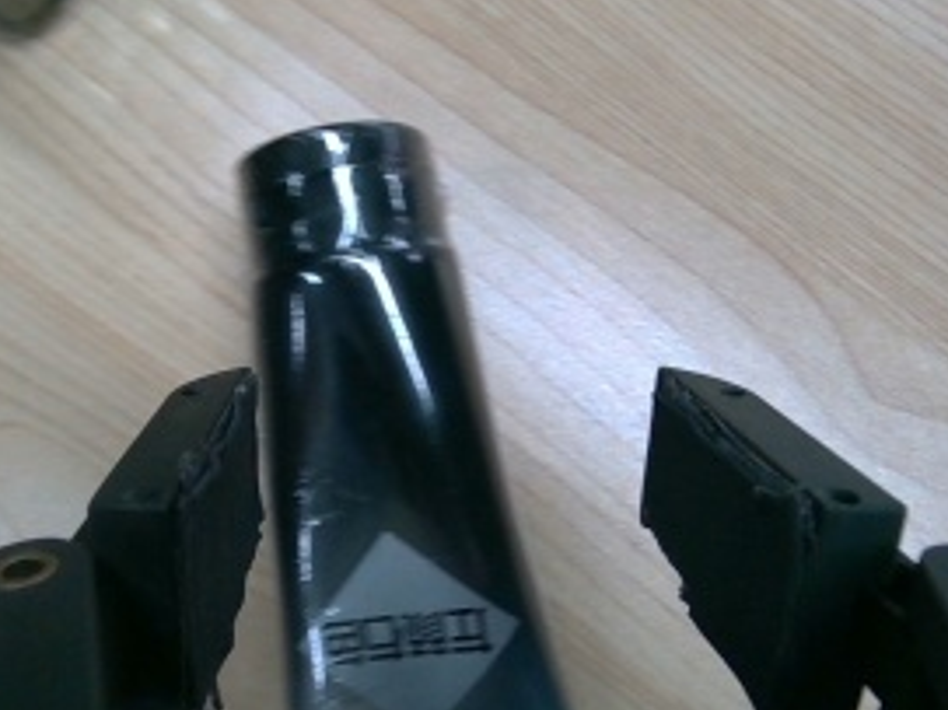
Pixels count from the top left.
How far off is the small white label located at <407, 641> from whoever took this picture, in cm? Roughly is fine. 13 cm
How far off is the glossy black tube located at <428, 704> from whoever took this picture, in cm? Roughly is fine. 13 cm
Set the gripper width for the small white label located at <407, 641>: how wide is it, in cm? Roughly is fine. 3 cm
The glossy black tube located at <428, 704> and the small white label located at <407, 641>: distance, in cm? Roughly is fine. 1 cm
